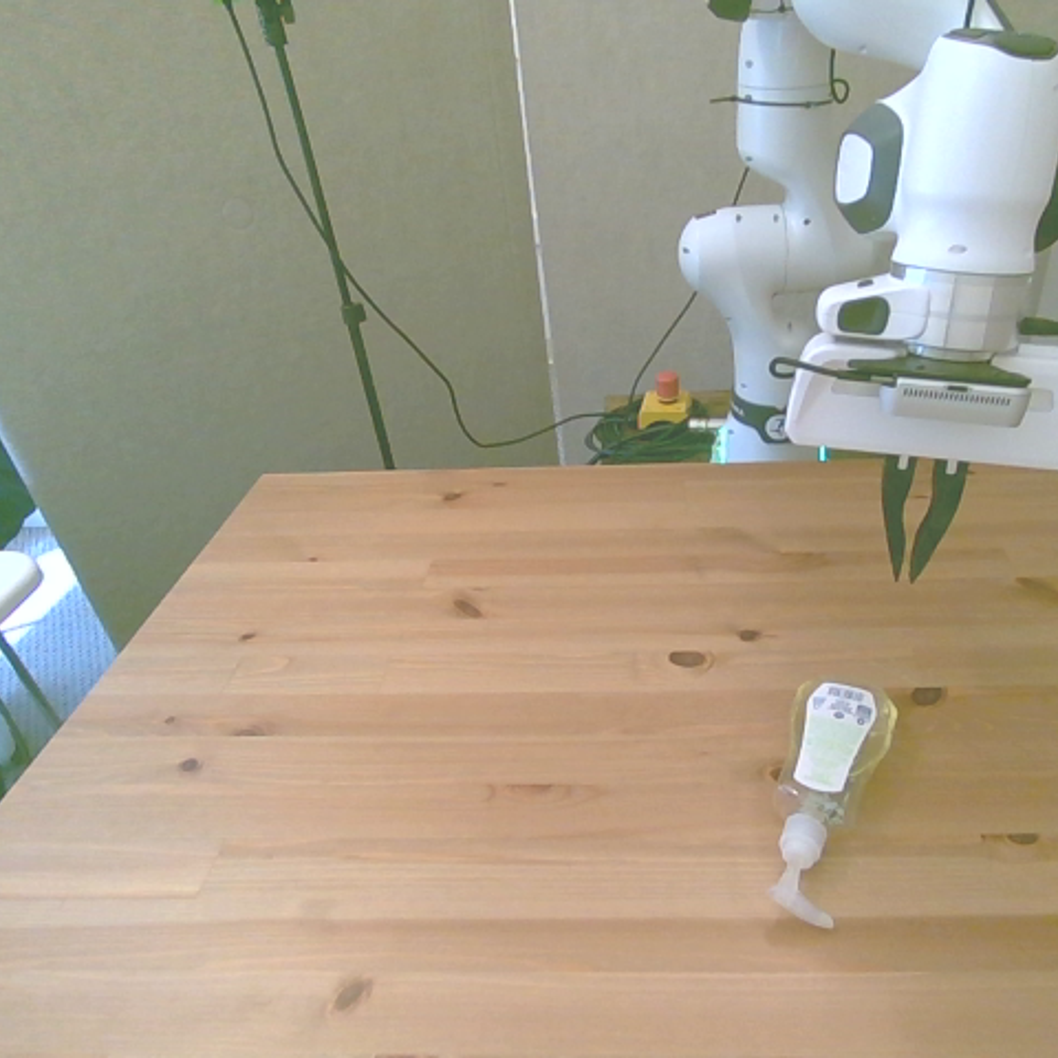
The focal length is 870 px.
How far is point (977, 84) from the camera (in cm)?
48.2
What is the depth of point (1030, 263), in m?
0.53
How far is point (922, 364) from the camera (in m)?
0.56
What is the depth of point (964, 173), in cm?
49.7
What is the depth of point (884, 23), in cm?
68.5
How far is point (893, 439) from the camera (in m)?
0.59
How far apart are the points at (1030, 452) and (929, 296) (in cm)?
13.1
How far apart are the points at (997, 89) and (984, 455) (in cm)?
22.0
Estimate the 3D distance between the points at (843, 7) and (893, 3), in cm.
3.9
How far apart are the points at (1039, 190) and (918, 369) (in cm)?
12.0
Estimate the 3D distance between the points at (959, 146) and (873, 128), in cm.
8.1
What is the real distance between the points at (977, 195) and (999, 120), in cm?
3.9
